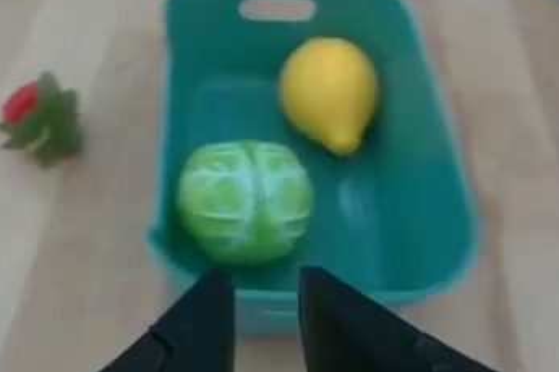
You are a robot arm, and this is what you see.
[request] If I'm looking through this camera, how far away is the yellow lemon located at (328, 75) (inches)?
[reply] About 8.9 in from the camera.
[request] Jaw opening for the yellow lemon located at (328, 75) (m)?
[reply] Somewhere near 0.045 m.
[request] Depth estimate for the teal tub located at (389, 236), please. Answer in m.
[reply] That's 0.223 m.
